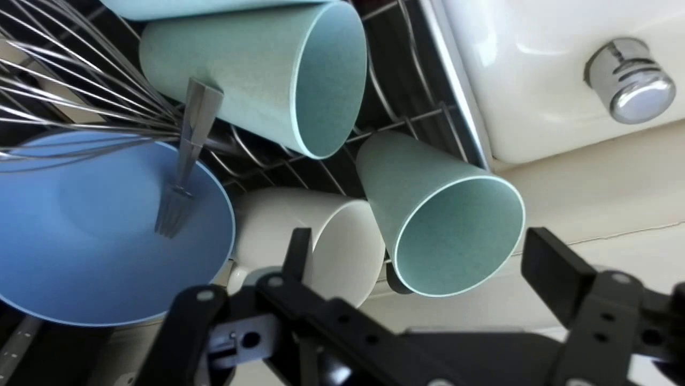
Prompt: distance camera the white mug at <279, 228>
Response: 0.304 m

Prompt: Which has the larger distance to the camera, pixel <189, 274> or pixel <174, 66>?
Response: Pixel <189, 274>

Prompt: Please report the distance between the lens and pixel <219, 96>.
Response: 0.217 m

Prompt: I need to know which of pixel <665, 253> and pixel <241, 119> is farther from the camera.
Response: Pixel <665, 253>

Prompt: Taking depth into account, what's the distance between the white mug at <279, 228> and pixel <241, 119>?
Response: 0.105 m

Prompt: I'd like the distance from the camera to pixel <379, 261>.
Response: 0.350 m

